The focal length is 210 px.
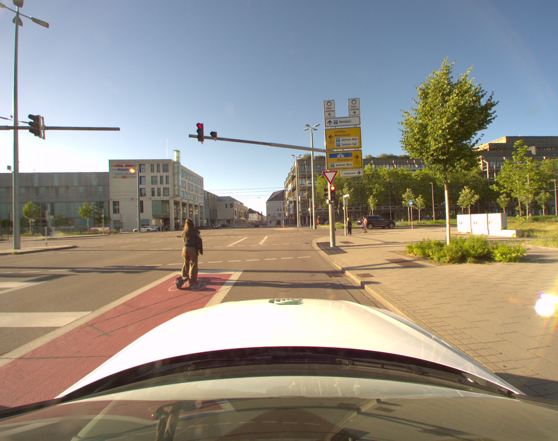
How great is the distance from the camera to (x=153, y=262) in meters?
7.81

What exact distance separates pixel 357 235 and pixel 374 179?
47.5 meters

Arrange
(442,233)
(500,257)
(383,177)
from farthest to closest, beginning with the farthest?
(383,177) > (442,233) > (500,257)

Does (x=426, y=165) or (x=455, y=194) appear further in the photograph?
(x=455, y=194)

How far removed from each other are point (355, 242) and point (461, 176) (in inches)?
2643

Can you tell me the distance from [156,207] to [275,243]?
60233mm

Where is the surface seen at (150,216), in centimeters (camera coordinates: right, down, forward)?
(-3866, -73, 6107)

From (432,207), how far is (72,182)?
365 ft

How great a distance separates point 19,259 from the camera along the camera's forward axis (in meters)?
9.05

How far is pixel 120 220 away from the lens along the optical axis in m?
56.4

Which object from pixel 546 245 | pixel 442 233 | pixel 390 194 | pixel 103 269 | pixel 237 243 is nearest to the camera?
pixel 103 269

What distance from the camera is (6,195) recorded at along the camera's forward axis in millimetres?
58088

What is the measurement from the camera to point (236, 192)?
36820 mm

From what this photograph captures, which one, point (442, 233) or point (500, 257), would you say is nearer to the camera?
point (500, 257)

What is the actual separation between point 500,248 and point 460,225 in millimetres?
12739

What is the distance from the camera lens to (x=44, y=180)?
194 feet

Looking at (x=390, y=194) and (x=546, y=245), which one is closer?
(x=546, y=245)

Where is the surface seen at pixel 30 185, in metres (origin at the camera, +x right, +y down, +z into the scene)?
(-71.01, -9.46, 58.61)

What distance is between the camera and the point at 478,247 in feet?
20.8

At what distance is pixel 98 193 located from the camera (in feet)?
197

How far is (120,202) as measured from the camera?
60.4 m

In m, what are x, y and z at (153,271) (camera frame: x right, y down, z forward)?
(-4.01, 1.59, 6.48)

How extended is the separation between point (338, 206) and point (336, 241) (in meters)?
54.9
